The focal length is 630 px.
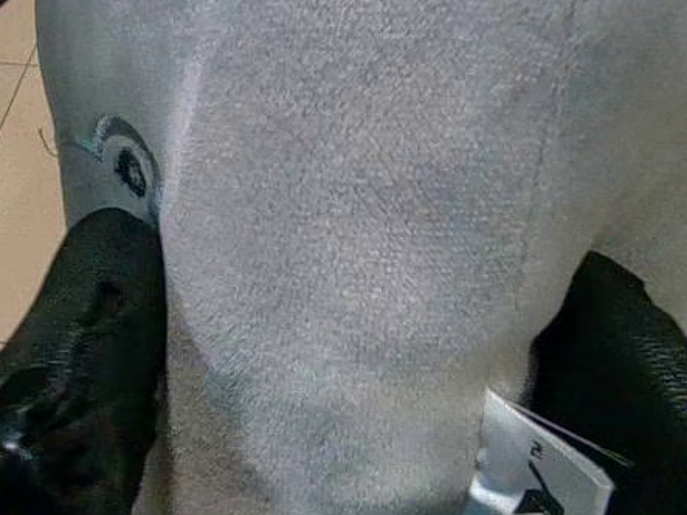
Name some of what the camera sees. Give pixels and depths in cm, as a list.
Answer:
- small white tag (524, 483): 7.5 cm

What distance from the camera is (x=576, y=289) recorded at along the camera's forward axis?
0.081 m

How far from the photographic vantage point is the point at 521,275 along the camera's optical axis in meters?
0.069

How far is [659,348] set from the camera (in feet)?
0.238

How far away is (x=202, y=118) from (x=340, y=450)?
0.133 ft

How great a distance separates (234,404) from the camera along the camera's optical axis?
0.244 ft

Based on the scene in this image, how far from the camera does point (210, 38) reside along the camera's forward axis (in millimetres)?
65

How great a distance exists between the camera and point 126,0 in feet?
0.234

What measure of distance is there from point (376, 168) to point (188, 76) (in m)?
0.024

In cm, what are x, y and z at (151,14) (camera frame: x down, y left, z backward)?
(-2.8, 2.2, -6.9)

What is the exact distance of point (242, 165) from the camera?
6.7cm

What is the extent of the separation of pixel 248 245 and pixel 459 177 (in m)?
0.024

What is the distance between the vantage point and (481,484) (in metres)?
0.079

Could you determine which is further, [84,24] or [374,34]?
[84,24]

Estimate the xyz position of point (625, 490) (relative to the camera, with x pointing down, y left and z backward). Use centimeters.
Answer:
(2.5, -3.1, -7.3)
